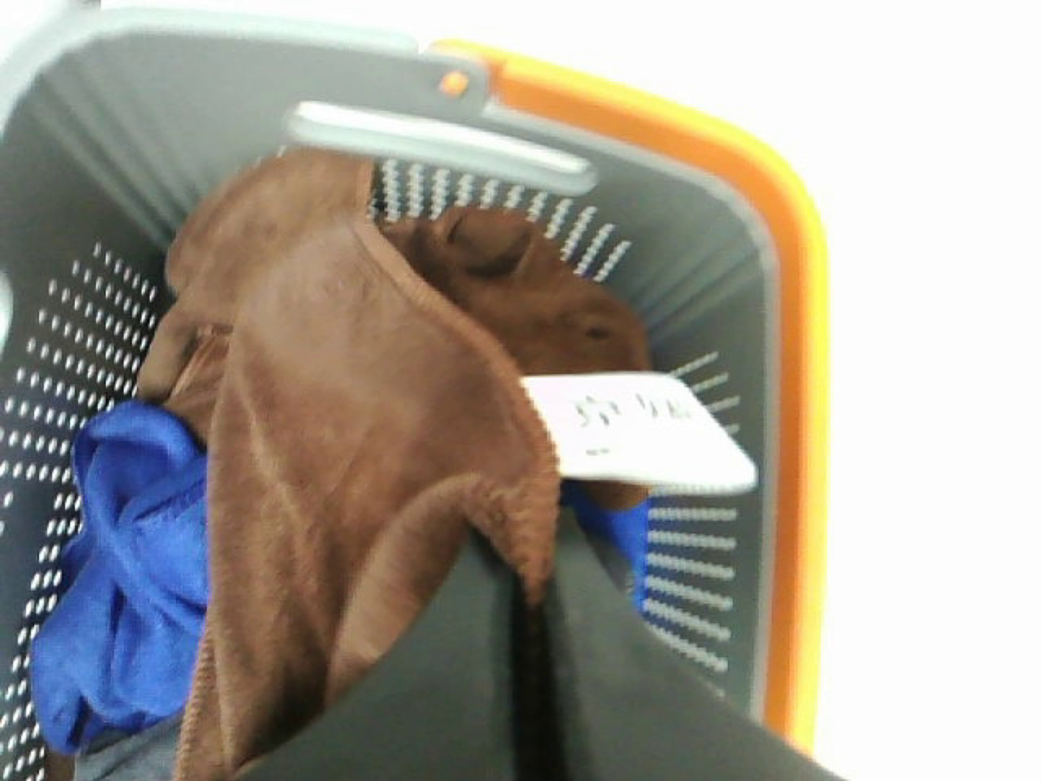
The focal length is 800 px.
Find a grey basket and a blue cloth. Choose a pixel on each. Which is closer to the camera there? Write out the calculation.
Grey basket: at (792, 326), depth ≈ 26.0 cm
Blue cloth: at (114, 570), depth ≈ 31.0 cm
Comparison: 26.0 < 31.0
Closer to the camera: grey basket
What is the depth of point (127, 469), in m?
0.319
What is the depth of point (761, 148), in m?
0.255
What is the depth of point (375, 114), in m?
0.283
